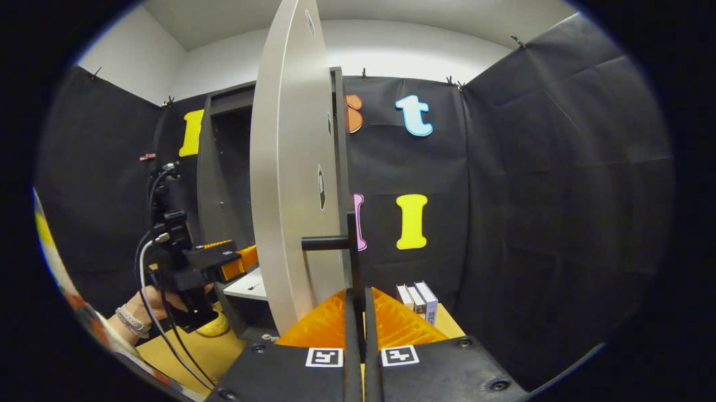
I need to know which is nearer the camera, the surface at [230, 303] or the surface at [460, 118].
the surface at [230, 303]
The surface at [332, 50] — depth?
120.5 cm
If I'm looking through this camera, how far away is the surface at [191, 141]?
94.0 cm
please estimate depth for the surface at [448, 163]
113.3 cm
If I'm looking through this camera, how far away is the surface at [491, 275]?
86.0 cm
